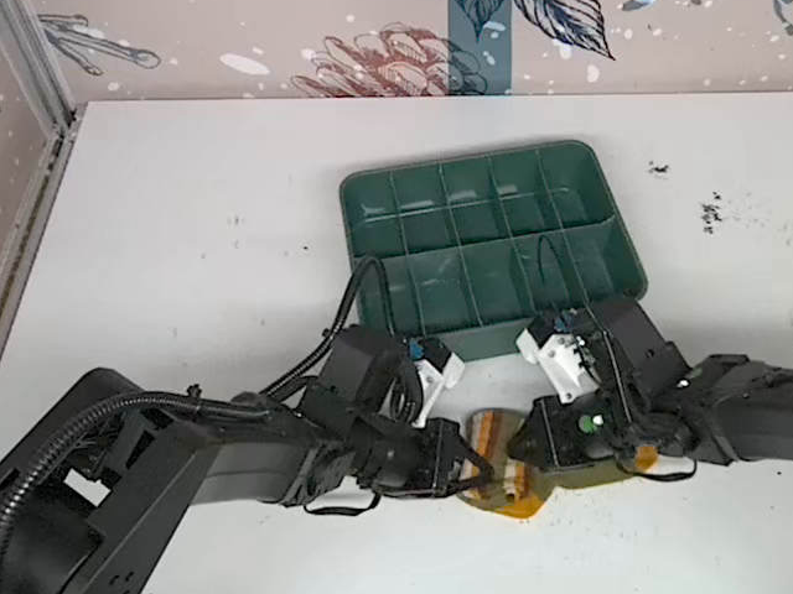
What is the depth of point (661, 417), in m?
0.70
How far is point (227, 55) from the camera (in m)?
1.21
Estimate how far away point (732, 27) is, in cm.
119.6
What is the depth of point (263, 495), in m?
0.64
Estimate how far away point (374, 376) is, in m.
0.77
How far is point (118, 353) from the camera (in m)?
1.00
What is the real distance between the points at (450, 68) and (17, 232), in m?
0.60
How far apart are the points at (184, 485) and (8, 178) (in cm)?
82.2
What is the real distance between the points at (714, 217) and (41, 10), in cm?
88.5
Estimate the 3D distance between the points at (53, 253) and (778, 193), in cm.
89.0
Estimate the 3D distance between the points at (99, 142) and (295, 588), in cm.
66.1
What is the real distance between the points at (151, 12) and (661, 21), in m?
0.66
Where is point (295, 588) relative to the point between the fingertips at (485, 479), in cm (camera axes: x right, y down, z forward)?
-17.7, 8.3, -5.2
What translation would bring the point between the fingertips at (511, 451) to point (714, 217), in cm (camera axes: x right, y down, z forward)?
26.5, -22.6, 20.5
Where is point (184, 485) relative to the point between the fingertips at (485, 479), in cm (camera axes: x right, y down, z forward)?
-18.1, -12.7, -39.5
